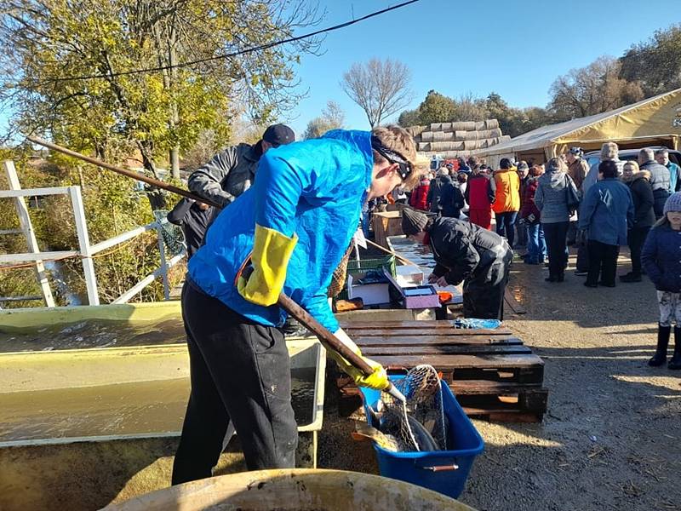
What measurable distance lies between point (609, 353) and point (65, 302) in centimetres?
728

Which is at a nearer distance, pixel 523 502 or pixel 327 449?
pixel 523 502

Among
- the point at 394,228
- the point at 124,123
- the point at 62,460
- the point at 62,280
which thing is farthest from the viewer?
the point at 394,228

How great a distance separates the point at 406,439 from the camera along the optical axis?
2.35 meters

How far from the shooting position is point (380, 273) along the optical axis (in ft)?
16.7

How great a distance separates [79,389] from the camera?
10.8ft

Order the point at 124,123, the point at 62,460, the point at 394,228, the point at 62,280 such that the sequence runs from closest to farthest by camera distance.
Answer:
the point at 62,460
the point at 62,280
the point at 124,123
the point at 394,228

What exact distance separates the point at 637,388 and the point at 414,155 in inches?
131

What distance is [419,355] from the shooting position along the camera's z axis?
11.2ft

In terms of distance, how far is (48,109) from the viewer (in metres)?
8.06

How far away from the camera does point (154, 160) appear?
8.65m

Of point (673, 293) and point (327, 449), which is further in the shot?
point (673, 293)

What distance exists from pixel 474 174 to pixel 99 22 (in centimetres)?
750

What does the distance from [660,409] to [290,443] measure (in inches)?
124

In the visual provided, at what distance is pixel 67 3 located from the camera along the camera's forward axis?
7180 mm

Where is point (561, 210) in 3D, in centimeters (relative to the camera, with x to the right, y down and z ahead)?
(346, -70, 678)

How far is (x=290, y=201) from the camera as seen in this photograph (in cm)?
151

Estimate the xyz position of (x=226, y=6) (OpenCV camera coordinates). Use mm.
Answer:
(-2649, -5762, 10008)

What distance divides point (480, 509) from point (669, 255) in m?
2.93

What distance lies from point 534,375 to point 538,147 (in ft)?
49.4

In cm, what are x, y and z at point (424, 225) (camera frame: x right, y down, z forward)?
(81, -29, 416)

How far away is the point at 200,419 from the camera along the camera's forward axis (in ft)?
6.29

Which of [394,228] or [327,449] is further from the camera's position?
[394,228]
